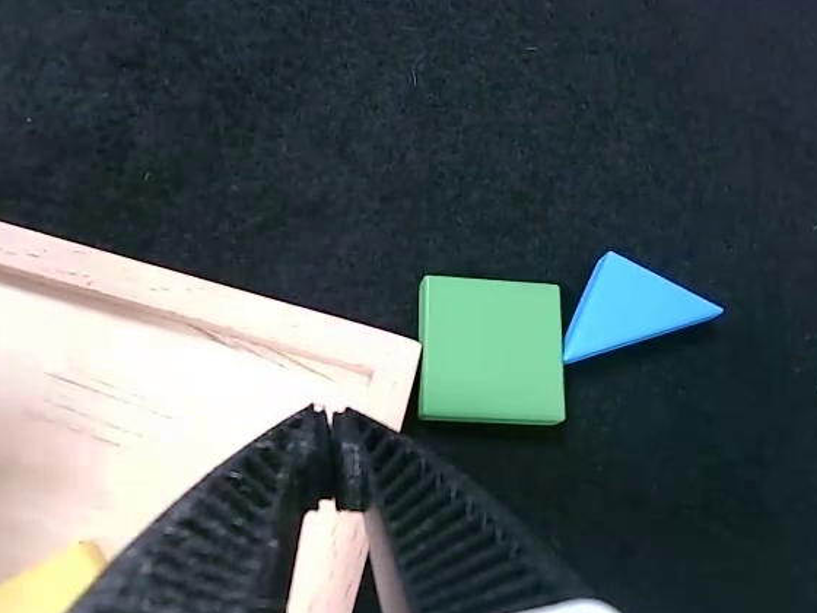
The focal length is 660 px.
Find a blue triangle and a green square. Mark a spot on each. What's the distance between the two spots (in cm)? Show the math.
Blue triangle: at (629, 305), depth ≈ 17.2 cm
Green square: at (489, 333), depth ≈ 16.5 cm
Offset across the image ≈ 3.8 cm
Depth offset = 17.2 - 16.5 = 0.7 cm
Total distance = √(offset across the image² + depth offset²) = √(3.8² + 0.7²) = 3.9 cm
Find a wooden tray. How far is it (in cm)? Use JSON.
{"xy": [97, 377], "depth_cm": 15.8}
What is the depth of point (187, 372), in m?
0.16
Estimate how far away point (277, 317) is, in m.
0.16
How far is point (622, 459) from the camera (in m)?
0.17
